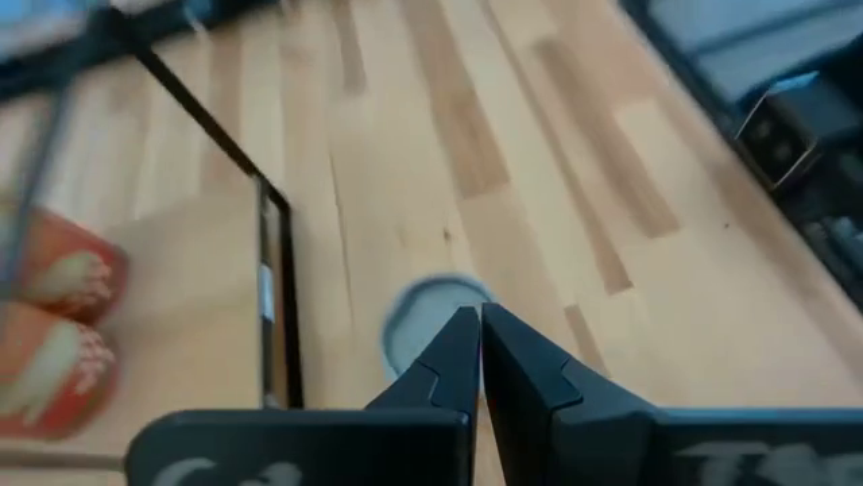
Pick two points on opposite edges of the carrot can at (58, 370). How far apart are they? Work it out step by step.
Real size ≈ 6.6 cm
Edges: (58, 317), (58, 438)
Size in the image = 438 − 317 = 121 px
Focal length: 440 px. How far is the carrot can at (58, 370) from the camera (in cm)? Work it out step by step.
Depth = focal length × real size / size in the image = 440 × 6.6 / 121 = 24.0 cm
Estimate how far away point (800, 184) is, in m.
0.246
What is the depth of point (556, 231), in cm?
29.2
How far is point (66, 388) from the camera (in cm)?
23.1
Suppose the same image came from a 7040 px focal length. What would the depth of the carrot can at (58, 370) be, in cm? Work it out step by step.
Depth = focal length × real size / size in the image = 7040 × 6.6 / 121 = 384.0 cm
